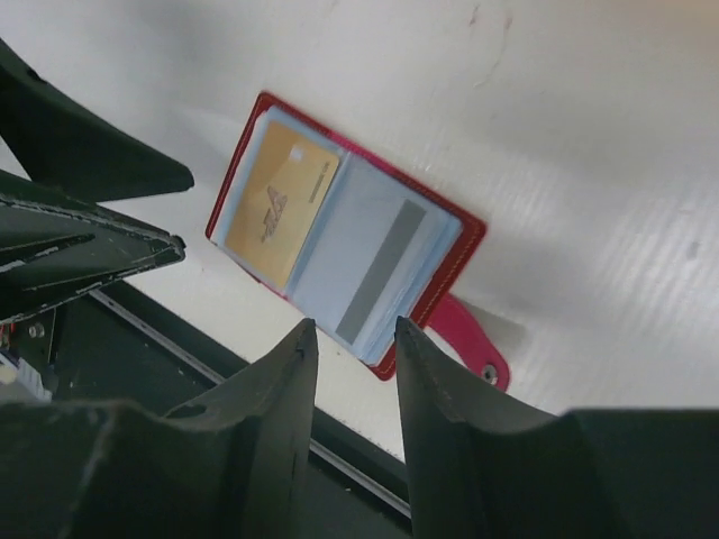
### How much approach distance remains between the fingertips and the gold card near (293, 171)? Tell me briefly.
0.128 meters forward.

### Would the gripper have to move left or right to meet the gold card? Tell me briefly.
Left, that's it.

### How much left-right adjustment before the fingers are lined up with the card holder near (363, 247)? Tell me briefly.
From here, 0.003 meters right.

